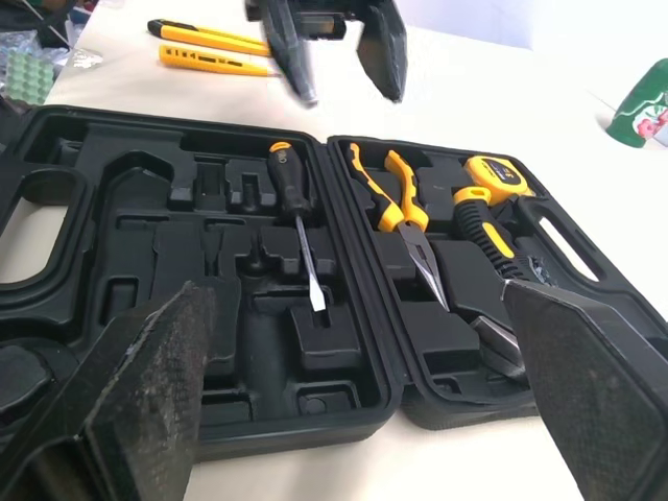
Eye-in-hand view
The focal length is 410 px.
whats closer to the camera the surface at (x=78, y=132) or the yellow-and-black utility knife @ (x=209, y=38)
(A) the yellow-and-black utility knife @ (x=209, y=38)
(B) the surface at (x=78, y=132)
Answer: B
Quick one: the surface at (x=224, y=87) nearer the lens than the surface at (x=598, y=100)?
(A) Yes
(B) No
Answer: A
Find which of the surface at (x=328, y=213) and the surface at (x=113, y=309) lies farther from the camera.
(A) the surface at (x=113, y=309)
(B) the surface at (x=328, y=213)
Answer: B
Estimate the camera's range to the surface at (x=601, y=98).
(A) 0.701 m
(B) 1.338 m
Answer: A
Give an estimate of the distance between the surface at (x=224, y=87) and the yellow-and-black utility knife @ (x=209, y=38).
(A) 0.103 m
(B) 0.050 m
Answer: A
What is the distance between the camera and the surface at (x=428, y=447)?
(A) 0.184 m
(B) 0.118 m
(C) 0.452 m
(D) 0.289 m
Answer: A
